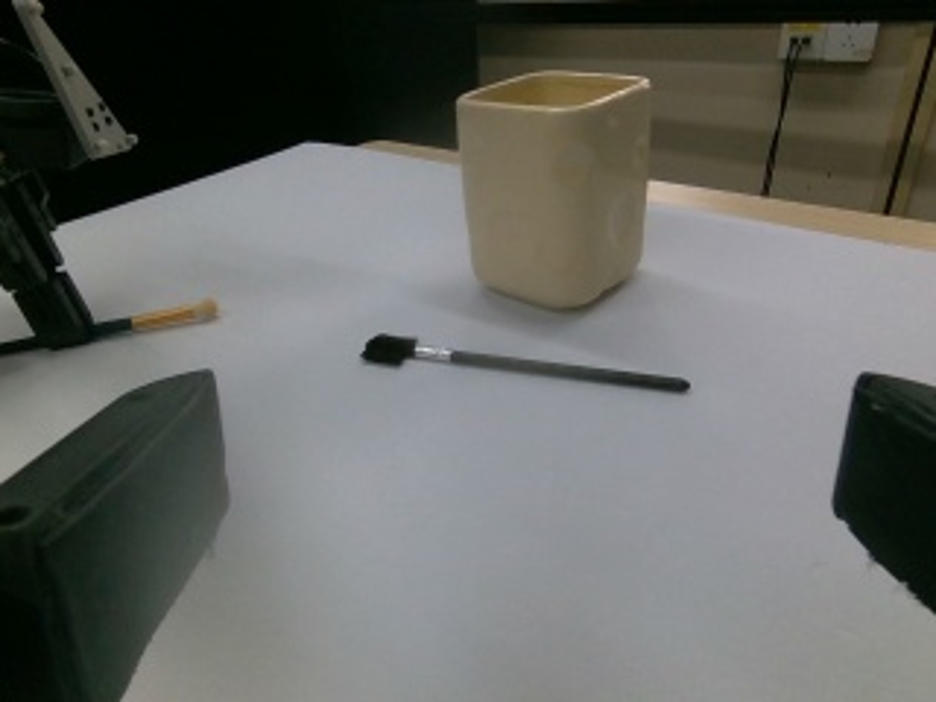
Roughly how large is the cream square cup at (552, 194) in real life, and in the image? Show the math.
Actual span ≈ 13.9 cm
Opposite edges: (552, 71), (552, 308)
Apparent span = 308 - 71 = 237 px
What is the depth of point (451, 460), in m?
0.261
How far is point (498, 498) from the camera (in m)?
0.241
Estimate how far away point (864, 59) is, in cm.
122.6
